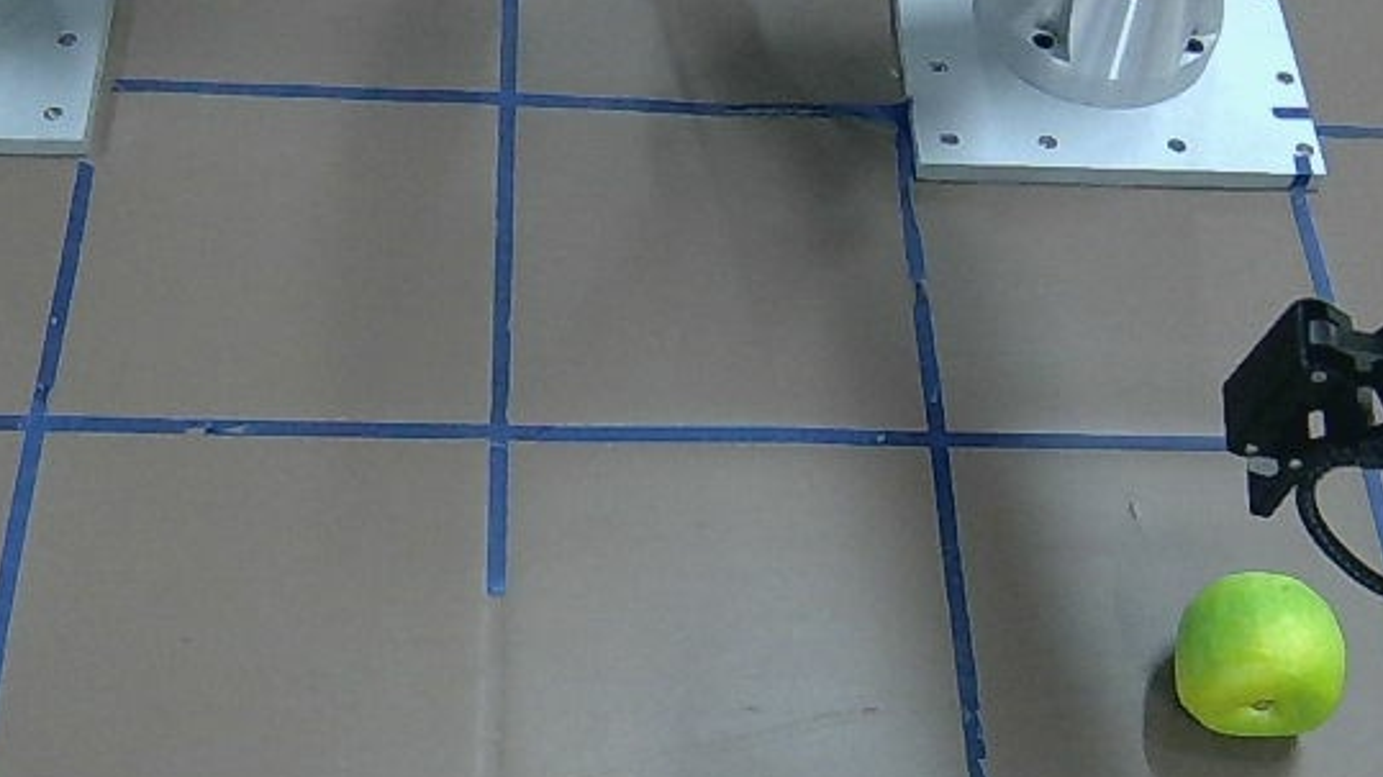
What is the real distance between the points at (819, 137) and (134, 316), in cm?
42.0
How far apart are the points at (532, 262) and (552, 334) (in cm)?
5.4
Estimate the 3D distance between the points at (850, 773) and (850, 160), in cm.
40.6
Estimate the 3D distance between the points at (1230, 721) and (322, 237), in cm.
56.5
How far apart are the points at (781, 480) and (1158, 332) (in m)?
0.25
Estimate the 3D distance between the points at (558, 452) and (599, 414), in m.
0.04
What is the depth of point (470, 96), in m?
1.09
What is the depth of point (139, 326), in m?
0.99
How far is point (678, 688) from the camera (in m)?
0.90
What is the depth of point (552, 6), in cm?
113.5
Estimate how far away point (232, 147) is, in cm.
105.8
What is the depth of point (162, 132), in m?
1.06
